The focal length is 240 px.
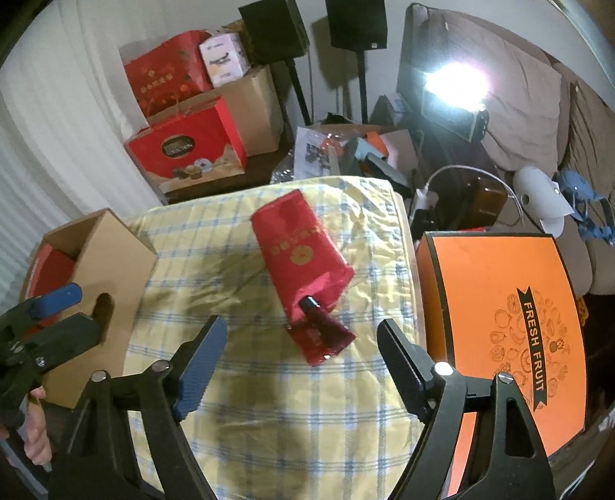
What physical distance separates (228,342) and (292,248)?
119mm

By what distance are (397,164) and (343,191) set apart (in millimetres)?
395

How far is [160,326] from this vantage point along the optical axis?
9.50 inches

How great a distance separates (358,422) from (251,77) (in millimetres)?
735

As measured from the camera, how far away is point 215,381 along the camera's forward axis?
0.199 metres

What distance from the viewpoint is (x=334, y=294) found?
221 millimetres

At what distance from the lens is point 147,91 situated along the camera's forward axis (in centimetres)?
45.5

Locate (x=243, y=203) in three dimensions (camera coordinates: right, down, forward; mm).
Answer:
(-82, -73, 325)

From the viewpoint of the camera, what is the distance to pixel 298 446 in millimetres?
155

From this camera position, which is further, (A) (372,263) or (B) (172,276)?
(B) (172,276)

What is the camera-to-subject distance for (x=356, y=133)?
0.620 m

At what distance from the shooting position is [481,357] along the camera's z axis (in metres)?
0.152

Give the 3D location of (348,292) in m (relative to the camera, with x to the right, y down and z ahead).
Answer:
(0.047, 0.037, 0.227)

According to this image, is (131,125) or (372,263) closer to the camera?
(372,263)

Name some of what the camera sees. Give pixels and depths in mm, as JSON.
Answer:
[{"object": "cluttered low table", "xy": [346, 153], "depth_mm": 592}, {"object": "bright lamp", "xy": [457, 84], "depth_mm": 305}]

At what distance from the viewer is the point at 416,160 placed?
1.904 feet

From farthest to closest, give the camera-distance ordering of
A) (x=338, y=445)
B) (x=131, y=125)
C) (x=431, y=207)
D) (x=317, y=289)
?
(x=131, y=125) → (x=431, y=207) → (x=317, y=289) → (x=338, y=445)

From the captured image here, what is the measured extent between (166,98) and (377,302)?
2.406 ft
